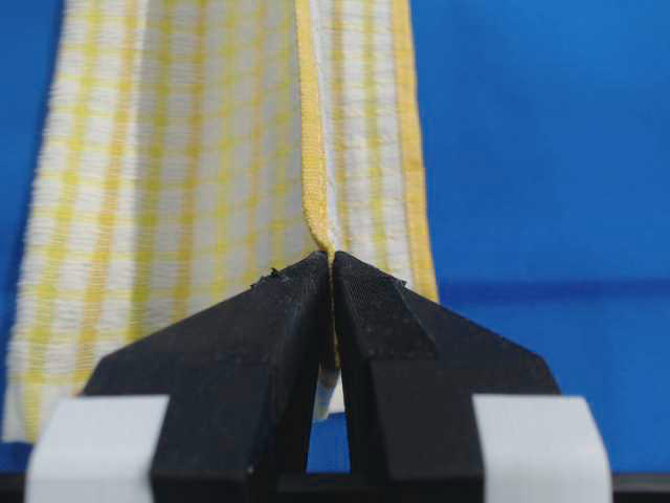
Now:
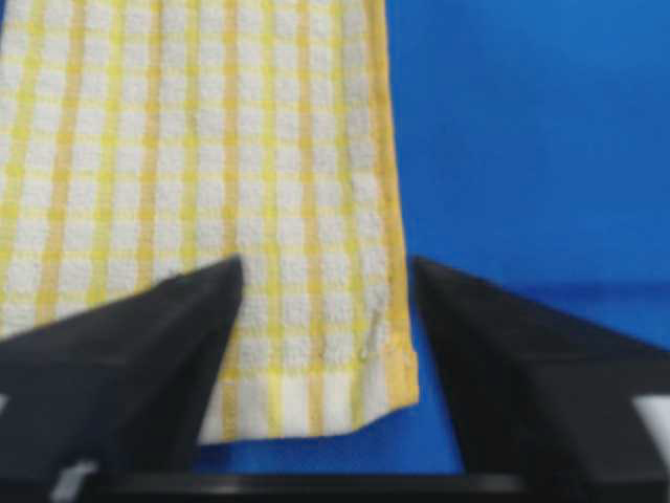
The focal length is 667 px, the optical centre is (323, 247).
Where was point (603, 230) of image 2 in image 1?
[620, 231]
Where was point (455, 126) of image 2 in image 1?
[477, 135]
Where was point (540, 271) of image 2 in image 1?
[561, 270]
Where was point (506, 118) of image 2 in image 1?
[524, 128]
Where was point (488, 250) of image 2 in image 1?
[511, 251]
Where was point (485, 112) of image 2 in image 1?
[504, 123]
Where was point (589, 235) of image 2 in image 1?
[607, 236]
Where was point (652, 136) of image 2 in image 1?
[665, 144]
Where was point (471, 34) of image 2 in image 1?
[489, 51]
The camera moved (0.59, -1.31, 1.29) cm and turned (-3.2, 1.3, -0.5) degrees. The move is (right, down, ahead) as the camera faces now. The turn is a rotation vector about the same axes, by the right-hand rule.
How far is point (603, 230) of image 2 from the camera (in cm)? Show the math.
Match in image 1: (620, 231)
Lens distortion: small
Corrected for the turn = (620, 231) rotated by (3.2, -1.3, 0.5) degrees = (603, 196)
Disparity in y = 196 − 230 = -34 px
Pixels from centre = 196 − 247 = -51 px
Depth = (focal length × move down − pixels from centre × move ahead) ÷ disparity = (667 × (-1.31) − (-51) × 1.29) ÷ (-34) = (-873.77 − (-65.79)) ÷ (-34) = -807.98 ÷ (-34) = 23.8 cm
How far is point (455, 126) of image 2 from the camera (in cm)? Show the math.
Match in image 1: (477, 135)
Lens distortion: small
Corrected for the turn = (477, 135) rotated by (3.2, -1.3, 0.5) degrees = (464, 98)
Disparity in y = 98 − 126 = -28 px
Pixels from centre = 98 − 247 = -149 px
Depth = (focal length × move down − pixels from centre × move ahead) ÷ disparity = (667 × (-1.31) − (-149) × 1.29) ÷ (-28) = (-873.77 − (-192.21)) ÷ (-28) = -681.56 ÷ (-28) = 24.3 cm
